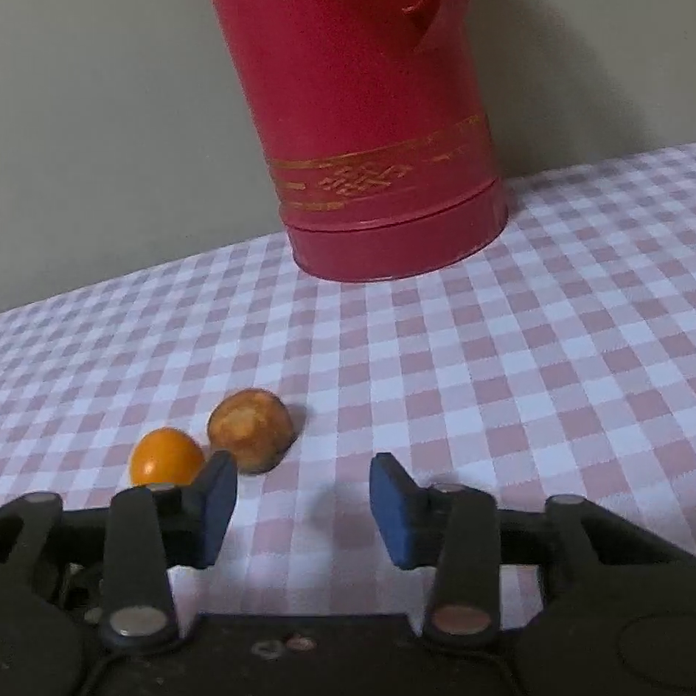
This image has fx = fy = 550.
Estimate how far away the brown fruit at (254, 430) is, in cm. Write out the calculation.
True span ≈ 3.3 cm
Endpoints: (221, 401), (282, 455)
Apparent span = √((282 − 221)² + (455 − 401)²) = 81 px
Distance = focal length × true span ÷ apparent span = 550 × 3.3 ÷ 81 = 22.4 cm
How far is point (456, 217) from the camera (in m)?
0.304
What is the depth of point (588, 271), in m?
0.264
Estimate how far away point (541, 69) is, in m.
0.370
